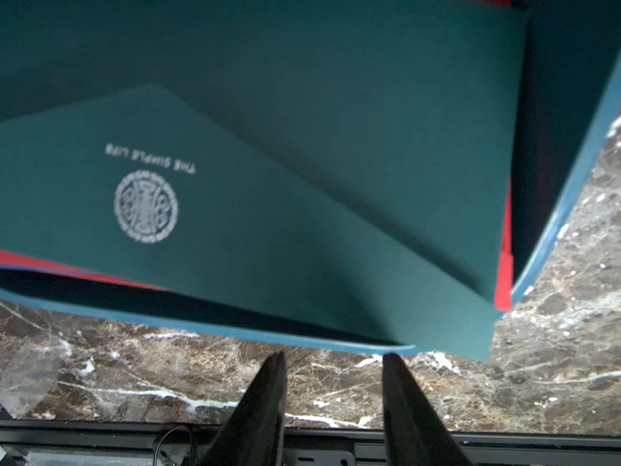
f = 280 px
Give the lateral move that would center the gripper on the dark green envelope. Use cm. 0.1 centimetres to the left.
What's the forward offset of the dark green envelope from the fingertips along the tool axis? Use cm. 3.0 centimetres.
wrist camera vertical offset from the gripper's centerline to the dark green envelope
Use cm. 7.7 centimetres up.
